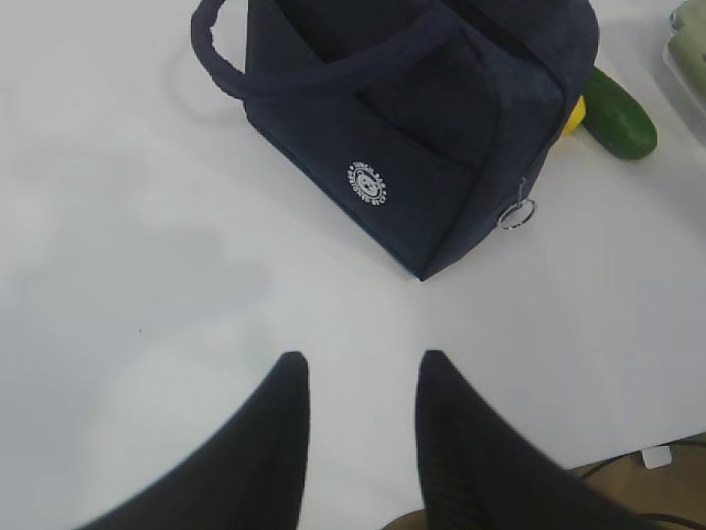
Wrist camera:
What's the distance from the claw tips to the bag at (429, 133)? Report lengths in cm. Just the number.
20.7
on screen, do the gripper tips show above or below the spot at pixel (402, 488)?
above
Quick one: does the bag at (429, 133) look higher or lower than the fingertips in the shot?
higher
